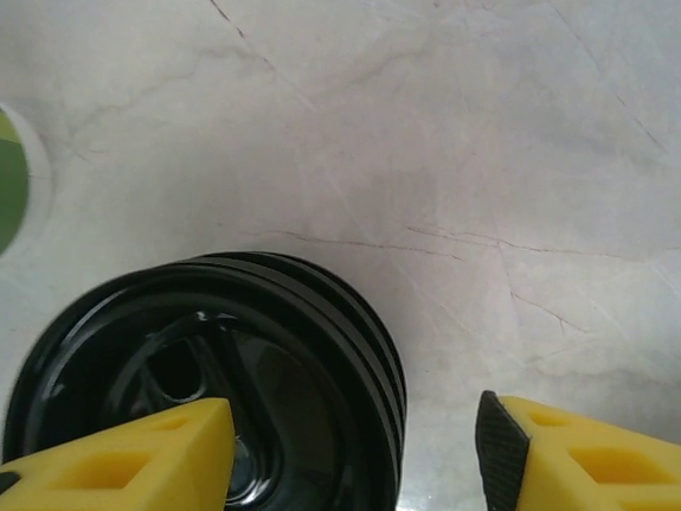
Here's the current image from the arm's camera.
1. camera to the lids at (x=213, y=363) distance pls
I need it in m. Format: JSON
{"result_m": 0.113}
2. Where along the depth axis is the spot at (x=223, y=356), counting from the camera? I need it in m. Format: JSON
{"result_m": 0.112}
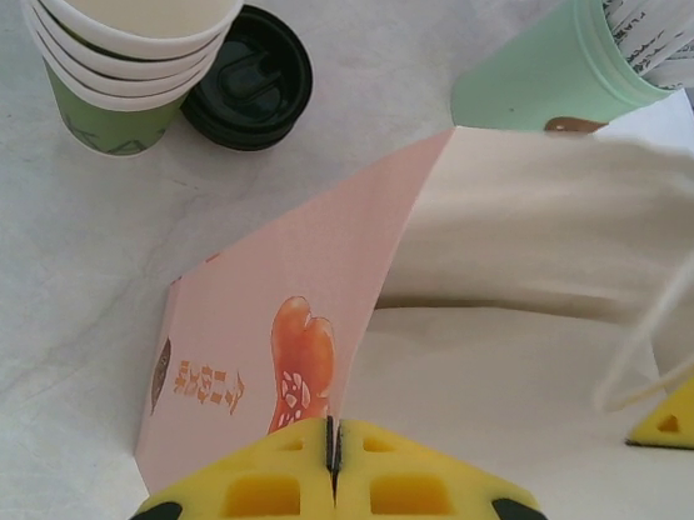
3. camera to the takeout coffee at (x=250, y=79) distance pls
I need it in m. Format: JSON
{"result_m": 0.339}
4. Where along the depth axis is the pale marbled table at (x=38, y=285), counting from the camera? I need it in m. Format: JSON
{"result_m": 0.283}
